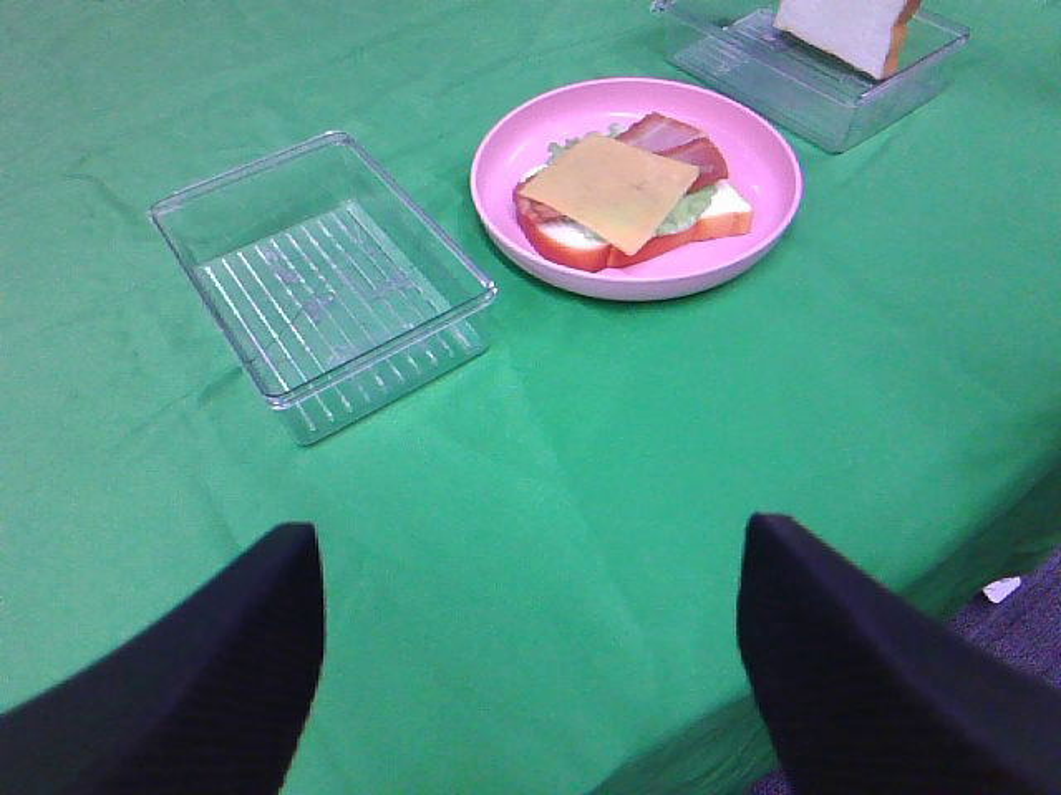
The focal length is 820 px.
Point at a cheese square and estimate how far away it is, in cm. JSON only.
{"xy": [605, 183], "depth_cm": 51.7}
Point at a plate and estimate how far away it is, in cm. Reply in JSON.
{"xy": [760, 158], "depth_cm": 55.2}
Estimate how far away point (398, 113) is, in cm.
63.6
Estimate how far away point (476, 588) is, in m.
0.38
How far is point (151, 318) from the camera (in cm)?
50.1
